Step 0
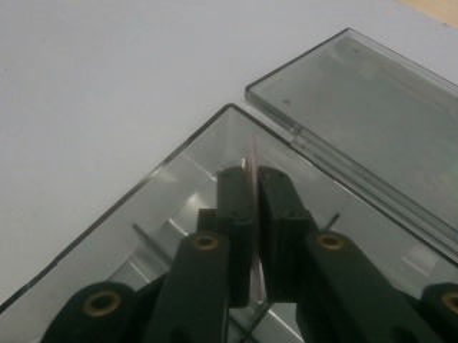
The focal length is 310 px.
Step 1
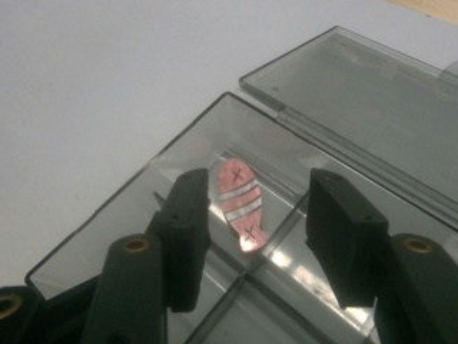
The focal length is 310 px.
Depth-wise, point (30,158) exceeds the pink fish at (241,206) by 0.036 meters.
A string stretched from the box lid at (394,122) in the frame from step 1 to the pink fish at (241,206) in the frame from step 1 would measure 0.112 meters.
